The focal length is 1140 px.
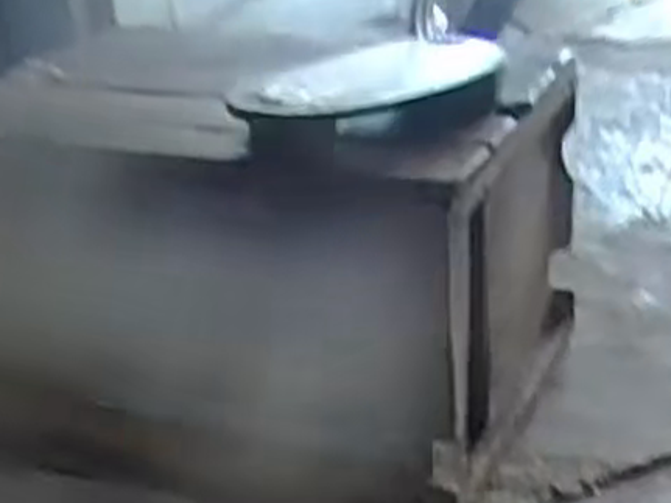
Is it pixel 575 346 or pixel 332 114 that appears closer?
pixel 332 114

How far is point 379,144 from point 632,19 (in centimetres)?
147.3

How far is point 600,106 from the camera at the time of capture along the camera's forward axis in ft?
5.942

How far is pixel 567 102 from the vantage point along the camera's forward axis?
103.3 cm

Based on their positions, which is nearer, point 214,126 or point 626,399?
point 214,126

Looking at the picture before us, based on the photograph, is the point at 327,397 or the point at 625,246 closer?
the point at 327,397

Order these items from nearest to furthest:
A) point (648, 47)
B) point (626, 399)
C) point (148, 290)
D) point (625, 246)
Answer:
point (148, 290)
point (626, 399)
point (625, 246)
point (648, 47)

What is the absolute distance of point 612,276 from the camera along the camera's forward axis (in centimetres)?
130.4

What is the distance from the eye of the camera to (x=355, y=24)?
6.977 ft

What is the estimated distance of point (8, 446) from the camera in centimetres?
102.1

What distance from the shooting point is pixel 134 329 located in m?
0.961

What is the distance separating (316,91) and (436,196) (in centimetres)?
11.9

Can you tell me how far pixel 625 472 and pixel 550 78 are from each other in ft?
1.118

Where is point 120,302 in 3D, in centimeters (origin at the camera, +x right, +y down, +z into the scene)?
(-18.3, 4.4, 95.8)

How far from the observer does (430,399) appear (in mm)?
975

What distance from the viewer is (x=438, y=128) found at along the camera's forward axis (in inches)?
33.31

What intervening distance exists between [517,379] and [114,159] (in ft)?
1.389

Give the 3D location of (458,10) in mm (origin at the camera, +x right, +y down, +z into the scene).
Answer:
(204, -406, 1928)

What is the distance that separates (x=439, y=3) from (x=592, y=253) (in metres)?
0.716

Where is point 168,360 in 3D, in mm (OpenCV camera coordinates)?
(-142, 93, 962)

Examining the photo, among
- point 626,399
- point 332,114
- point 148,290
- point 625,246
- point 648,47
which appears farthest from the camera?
point 648,47

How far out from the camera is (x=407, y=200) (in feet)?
2.636

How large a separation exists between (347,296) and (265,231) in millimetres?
94
